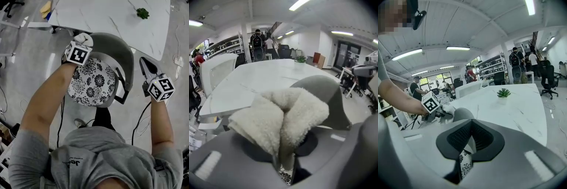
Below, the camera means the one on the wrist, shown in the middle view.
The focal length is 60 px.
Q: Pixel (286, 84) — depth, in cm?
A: Close to 18.6 centimeters.
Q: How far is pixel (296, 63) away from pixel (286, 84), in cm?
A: About 19.4 centimeters apart.
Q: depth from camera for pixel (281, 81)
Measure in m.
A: 0.205 meters.
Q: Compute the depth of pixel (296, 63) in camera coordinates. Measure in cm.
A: It's roughly 29.7 centimeters from the lens.
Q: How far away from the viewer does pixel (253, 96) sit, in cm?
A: Depth: 13.4 centimeters.
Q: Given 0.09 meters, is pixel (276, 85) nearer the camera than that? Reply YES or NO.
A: NO.
